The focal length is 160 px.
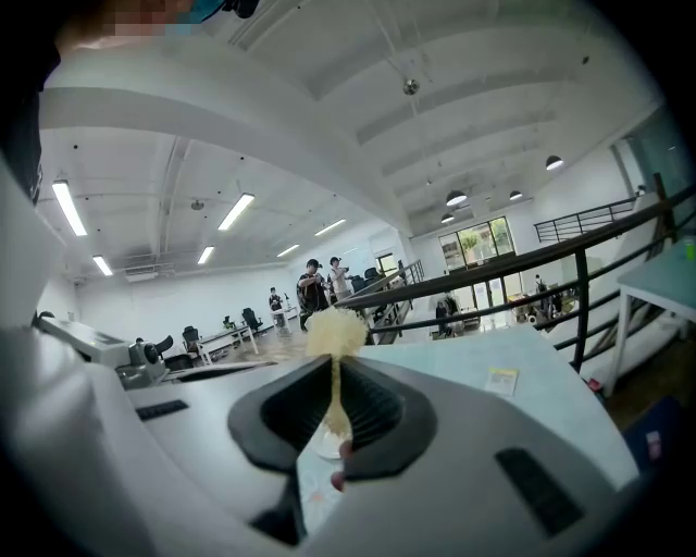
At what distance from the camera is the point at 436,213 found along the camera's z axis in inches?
208.24

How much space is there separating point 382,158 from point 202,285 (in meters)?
6.34

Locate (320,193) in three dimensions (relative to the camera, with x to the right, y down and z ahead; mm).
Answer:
(-539, -2293, 4116)

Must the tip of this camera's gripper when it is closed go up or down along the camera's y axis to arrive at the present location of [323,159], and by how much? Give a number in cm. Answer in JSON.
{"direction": "up", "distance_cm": 113.5}

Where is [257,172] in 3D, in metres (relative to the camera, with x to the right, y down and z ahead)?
(-1.617, -2.063, 2.678)

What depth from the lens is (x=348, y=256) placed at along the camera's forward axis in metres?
5.68

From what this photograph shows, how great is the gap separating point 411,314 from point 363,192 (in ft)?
7.29

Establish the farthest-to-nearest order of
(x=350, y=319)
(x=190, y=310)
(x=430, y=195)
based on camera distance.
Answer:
(x=430, y=195), (x=190, y=310), (x=350, y=319)

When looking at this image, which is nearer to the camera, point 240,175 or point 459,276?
point 459,276

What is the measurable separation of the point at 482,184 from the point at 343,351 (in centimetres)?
705.9

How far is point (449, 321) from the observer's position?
31.38 inches

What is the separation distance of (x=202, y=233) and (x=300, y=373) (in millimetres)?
5155

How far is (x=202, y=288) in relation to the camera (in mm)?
4460

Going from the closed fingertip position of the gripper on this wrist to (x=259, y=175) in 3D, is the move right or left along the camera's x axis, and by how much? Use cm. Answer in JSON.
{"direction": "left", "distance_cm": 160.7}

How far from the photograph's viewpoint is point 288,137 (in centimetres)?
93.2

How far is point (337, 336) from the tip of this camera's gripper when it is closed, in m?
0.01

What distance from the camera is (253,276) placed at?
19.824 ft

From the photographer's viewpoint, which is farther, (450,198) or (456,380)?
(450,198)

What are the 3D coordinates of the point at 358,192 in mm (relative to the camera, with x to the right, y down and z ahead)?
(227, -1088, 1925)

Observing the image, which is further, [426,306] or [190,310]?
[190,310]

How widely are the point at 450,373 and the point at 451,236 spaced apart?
6.14 m

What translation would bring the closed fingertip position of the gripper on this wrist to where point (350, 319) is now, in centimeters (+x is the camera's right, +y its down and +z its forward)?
(1.4, -2.3, 1.0)

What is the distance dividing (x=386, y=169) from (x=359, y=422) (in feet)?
14.90

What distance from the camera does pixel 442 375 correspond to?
1.481ft

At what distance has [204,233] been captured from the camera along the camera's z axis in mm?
3597

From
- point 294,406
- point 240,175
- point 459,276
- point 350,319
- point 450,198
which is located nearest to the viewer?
point 294,406

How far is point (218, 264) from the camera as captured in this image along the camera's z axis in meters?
4.80
